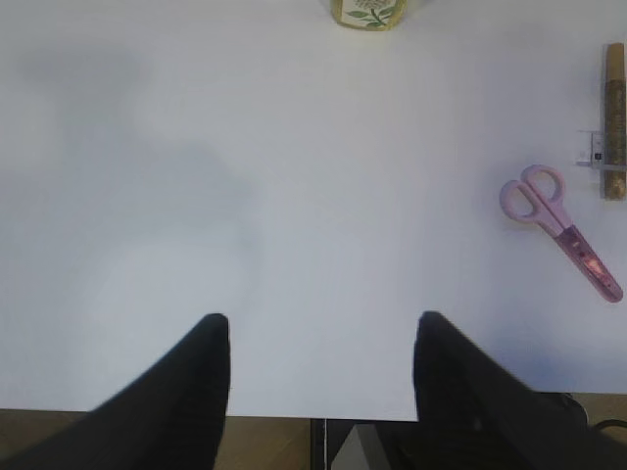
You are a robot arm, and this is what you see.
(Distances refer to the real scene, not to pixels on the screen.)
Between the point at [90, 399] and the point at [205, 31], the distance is 30.7 cm.
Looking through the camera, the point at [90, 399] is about 37.3 cm away.
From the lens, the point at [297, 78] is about 40.0 cm away.
